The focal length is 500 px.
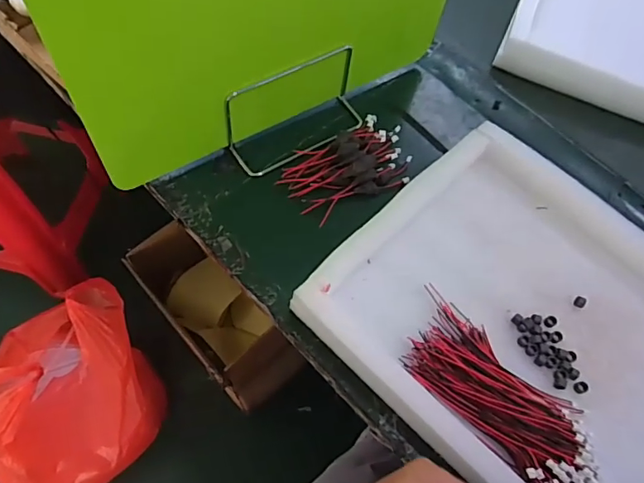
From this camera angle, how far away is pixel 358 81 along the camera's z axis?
1.904 ft

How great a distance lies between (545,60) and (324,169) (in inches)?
11.84

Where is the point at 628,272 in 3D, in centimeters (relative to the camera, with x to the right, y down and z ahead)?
(28.4, 3.0, 47.0)

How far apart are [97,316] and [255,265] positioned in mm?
578

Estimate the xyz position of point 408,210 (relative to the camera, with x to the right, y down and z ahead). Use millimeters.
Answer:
(83, -29, 490)

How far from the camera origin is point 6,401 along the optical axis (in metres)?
0.81

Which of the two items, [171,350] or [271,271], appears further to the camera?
[171,350]

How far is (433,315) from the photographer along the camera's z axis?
44.3 cm

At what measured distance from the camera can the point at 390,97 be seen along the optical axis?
60.9 centimetres

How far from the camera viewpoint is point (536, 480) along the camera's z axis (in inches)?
14.19

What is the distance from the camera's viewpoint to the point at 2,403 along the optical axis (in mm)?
804

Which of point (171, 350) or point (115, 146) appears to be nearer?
point (115, 146)

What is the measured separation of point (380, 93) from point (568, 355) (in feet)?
1.18

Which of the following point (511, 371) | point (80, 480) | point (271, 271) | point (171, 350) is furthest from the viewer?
point (171, 350)

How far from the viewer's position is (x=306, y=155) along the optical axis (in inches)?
21.40

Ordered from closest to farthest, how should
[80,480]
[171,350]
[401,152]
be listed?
[401,152], [80,480], [171,350]

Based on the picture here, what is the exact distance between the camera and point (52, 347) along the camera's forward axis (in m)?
0.97

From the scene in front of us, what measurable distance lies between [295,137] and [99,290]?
0.68 m

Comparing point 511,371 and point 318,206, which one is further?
point 318,206

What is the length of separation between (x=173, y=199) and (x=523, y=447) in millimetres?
394

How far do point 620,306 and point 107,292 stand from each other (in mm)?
930

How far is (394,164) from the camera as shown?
549mm

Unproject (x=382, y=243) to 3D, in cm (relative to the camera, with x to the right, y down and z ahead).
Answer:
(5.7, 0.3, 47.7)
